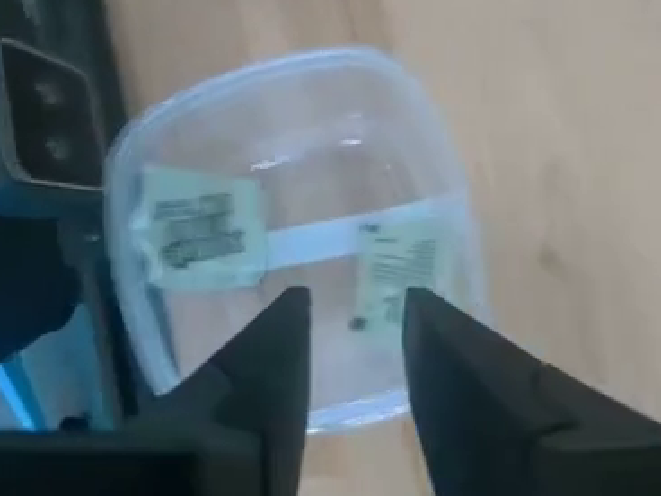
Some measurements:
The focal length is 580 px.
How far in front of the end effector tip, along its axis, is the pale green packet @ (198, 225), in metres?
0.046 m
